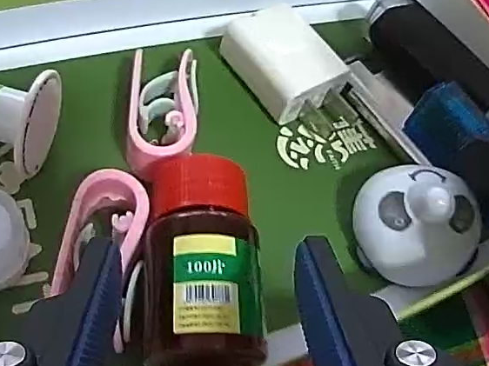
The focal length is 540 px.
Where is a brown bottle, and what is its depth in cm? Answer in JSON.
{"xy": [203, 297], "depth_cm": 11.9}
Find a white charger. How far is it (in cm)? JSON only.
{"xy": [284, 62], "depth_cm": 18.8}
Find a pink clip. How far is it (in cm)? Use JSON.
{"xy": [169, 97], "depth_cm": 18.3}
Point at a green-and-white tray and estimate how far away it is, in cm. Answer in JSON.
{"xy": [82, 23], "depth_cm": 20.1}
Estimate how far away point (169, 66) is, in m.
0.203
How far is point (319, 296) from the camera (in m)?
0.097
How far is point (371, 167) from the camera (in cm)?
19.0
